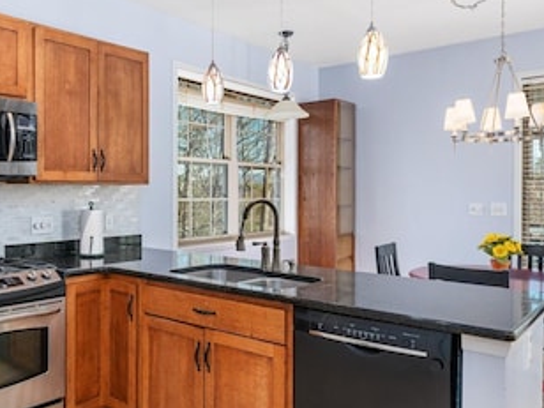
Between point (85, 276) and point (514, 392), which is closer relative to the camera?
point (514, 392)

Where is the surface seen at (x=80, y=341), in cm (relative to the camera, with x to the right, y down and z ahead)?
(-107, 76, 286)

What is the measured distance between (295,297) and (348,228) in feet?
12.0

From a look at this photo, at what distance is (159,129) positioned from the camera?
409 centimetres

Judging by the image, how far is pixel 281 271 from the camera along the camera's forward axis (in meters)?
2.82

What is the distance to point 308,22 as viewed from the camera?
4418 mm

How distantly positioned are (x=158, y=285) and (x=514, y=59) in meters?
3.93

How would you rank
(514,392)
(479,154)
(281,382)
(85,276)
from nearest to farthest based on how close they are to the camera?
(514,392) → (281,382) → (85,276) → (479,154)

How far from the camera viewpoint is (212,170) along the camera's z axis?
4898mm

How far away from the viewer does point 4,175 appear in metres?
2.71

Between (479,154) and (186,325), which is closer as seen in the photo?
(186,325)

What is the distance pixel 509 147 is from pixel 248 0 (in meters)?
2.74

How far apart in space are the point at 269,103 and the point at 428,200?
1.88 metres

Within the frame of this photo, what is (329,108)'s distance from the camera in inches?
214

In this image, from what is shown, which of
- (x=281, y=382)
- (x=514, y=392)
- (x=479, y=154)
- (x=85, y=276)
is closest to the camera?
(x=514, y=392)

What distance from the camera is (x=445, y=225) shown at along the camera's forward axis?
5.27 metres

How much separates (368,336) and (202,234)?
9.77ft

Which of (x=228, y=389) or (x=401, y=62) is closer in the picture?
(x=228, y=389)

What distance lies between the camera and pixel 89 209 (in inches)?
139

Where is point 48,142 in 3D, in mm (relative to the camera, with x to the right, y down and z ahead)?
(-1305, -362, 2956)

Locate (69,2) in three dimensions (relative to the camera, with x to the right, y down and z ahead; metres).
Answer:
(-1.39, -1.38, 3.46)

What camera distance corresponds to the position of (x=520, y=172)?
4.89m

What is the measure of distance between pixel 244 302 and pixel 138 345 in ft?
2.75
